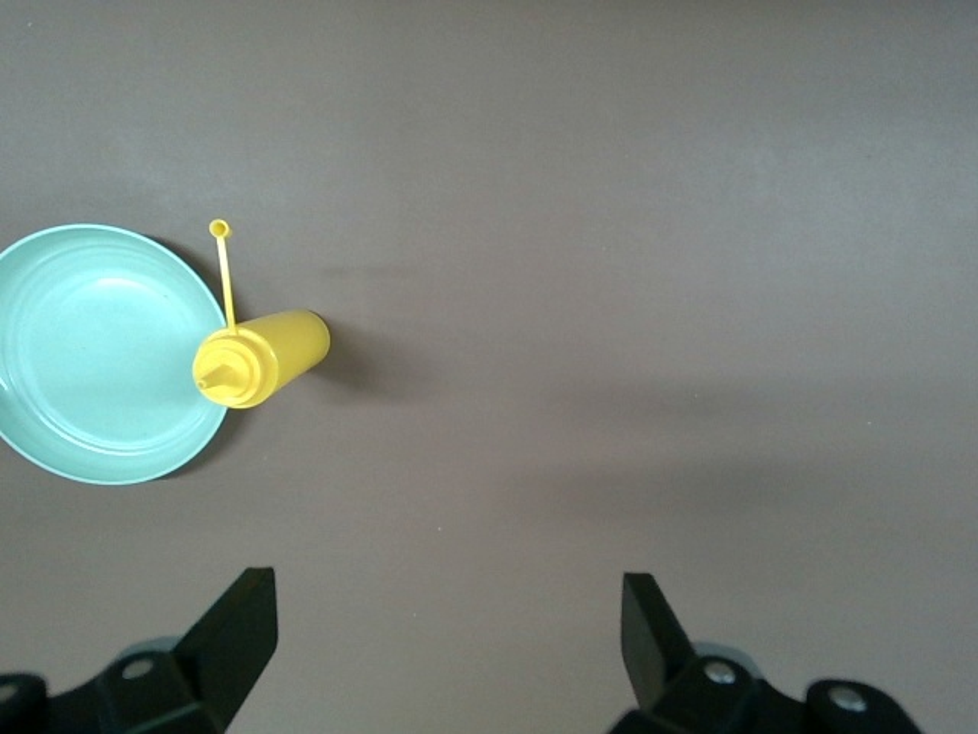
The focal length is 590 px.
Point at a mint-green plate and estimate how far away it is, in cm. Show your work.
Location: (107, 317)
Endpoints: (113, 228), (113, 483)
Size in pixels = 483 − 228 = 255 px
True size ≈ 19.6 cm
Depth = focal length × true size ÷ size in pixels = 590 × 19.6 ÷ 255 = 45.3 cm
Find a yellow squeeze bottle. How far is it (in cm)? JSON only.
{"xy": [246, 360], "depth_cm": 32.4}
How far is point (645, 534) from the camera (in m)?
0.512
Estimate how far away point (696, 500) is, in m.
0.509
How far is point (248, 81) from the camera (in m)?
0.439
